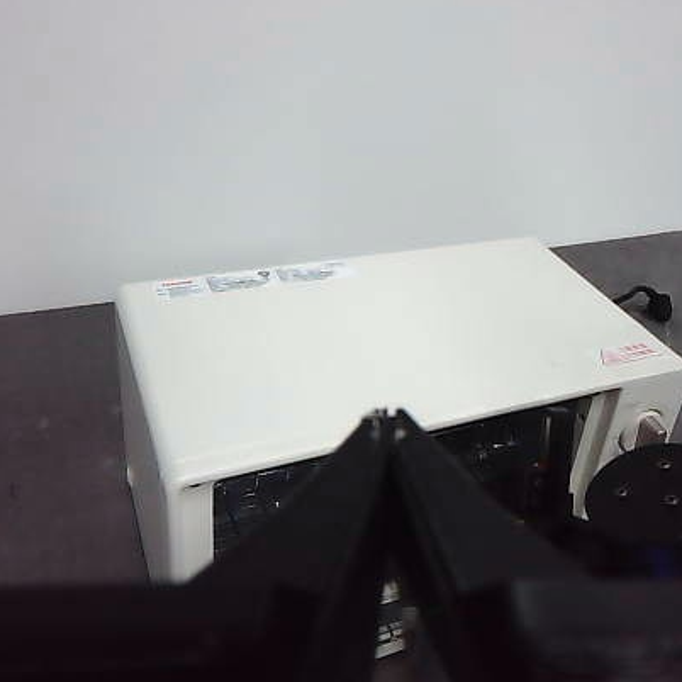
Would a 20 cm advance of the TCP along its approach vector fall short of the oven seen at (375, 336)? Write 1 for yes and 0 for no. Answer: 1
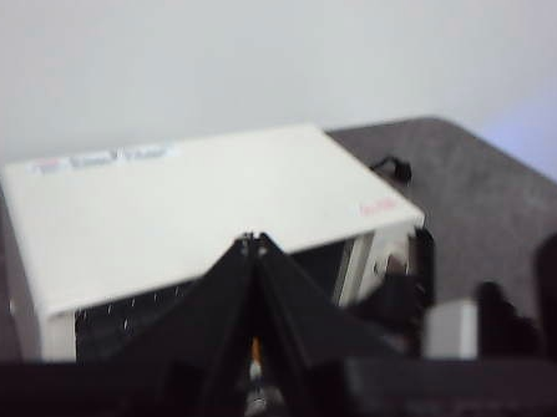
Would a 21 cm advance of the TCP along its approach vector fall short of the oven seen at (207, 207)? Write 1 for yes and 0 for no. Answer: 1
